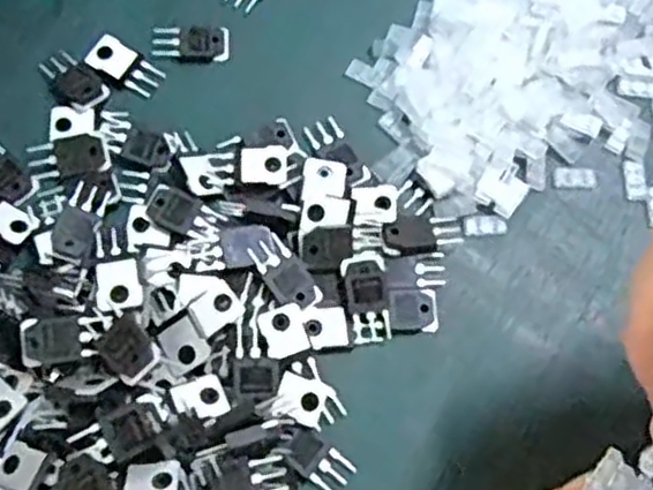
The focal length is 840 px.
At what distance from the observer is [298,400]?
29.0cm

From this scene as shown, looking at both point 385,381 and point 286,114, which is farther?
point 286,114

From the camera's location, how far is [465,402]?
0.306m

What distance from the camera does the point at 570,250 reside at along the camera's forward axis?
327 millimetres

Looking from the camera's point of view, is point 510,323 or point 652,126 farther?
point 652,126

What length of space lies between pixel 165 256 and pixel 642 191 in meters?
0.187

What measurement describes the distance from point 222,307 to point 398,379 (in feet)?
0.228

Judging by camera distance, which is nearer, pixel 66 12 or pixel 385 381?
pixel 385 381

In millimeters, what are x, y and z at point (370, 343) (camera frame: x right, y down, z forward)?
(16, 36, 307)

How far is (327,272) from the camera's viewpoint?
0.308 meters

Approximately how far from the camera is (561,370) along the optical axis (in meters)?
0.310

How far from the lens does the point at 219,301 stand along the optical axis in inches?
11.52

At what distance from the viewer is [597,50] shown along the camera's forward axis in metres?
0.350

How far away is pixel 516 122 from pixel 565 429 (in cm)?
11.9

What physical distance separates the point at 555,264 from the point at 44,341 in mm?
190

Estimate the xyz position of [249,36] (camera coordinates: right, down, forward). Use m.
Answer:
(-0.033, -0.089, 0.351)

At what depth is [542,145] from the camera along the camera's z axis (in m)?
0.339

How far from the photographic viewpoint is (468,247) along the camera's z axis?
323 mm

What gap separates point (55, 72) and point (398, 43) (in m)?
0.141

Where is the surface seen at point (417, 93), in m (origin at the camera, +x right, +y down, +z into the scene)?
(0.036, -0.060, 0.333)

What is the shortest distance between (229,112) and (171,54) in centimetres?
3.6
